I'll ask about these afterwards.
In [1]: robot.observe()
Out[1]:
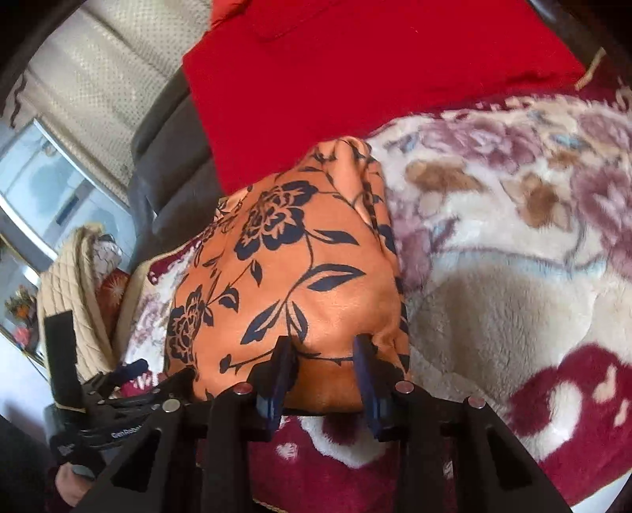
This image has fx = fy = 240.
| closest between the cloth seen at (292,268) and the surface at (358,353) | surface at (358,353) |
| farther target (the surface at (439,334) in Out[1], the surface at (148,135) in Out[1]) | surface at (148,135) in Out[1] |
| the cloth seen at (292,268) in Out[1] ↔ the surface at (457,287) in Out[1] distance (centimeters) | 9.0 |
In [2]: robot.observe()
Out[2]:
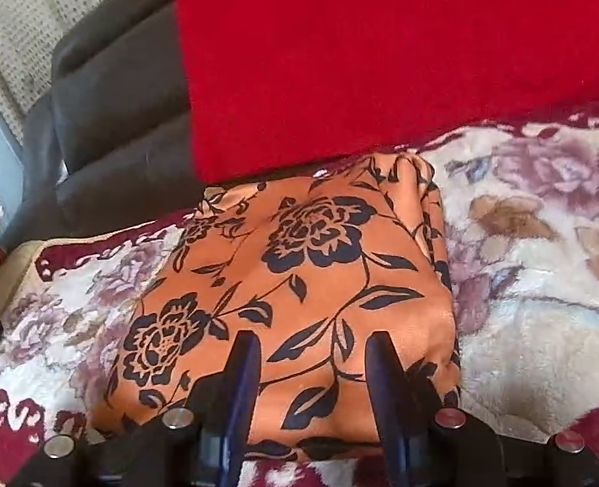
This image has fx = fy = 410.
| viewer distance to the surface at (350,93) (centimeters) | 52.7 |
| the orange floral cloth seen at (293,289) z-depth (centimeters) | 22.6 |
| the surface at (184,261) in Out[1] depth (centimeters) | 53.2 |
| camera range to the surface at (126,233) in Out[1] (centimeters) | 96.0 |
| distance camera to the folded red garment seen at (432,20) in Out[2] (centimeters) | 46.2 |
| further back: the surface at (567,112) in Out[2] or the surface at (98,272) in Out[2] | surface at (98,272) in Out[2] |
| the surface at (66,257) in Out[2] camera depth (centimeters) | 71.8 |
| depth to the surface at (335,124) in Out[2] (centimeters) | 54.1 |
